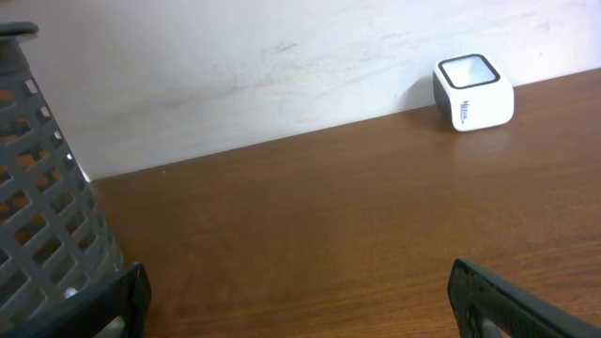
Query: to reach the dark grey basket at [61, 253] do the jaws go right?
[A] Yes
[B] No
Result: [B]
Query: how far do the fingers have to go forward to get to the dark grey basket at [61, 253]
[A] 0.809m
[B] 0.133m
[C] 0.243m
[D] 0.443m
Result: [B]
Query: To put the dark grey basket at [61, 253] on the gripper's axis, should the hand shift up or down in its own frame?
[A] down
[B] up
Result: [A]
